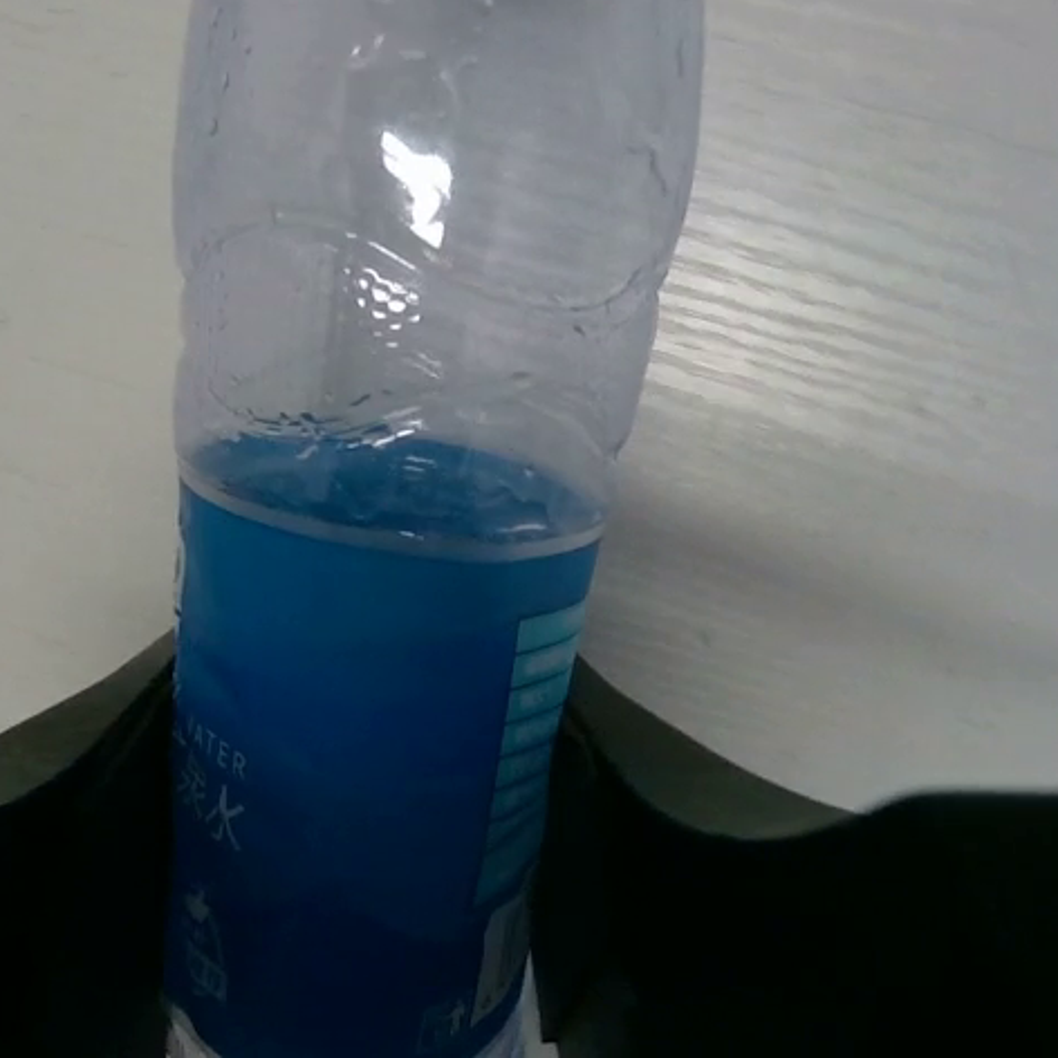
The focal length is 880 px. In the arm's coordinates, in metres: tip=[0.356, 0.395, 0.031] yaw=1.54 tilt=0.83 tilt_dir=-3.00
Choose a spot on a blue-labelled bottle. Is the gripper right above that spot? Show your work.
Blue-labelled bottle: at (386, 725)
Where the gripper would land: (369, 631)
Gap right in the image: about 0.016 m
Gap up in the image: about 0.001 m
Image right, in the arm's axes = (cos(yaw), sin(yaw)) = (cos(1.54), sin(1.54)) = (0.031, 1.000)
Image up, in the arm's axes = (-sin(yaw), cos(yaw)) = (-1.000, 0.031)
Move = gap right * image right + gap up * image up = 0.016 * (0.031, 1.000) + 0.001 * (-1.000, 0.031) = (-0.001, 0.016) m
Target = tip + move = (0.356, 0.395) + (-0.001, 0.016) = (0.355, 0.411) m
Distance to move = sqrt((-0.001)^2 + 0.016^2) = 0.016 m
Lined up (within 0.02 m)? 0.016 < 0.02, so yes
